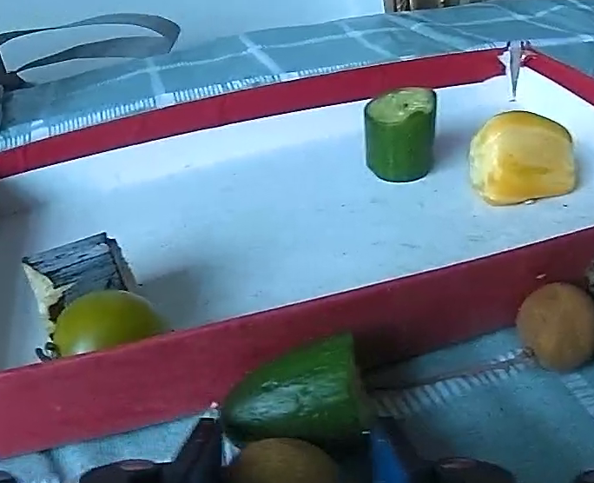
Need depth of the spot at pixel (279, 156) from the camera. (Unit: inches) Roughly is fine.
13 in
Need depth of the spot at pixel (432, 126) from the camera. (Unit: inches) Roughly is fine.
11 in
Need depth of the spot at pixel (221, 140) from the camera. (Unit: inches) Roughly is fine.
13 in
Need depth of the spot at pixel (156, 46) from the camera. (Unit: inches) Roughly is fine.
22 in
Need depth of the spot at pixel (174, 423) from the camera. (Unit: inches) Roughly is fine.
7 in
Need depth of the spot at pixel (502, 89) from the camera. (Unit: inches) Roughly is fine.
14 in
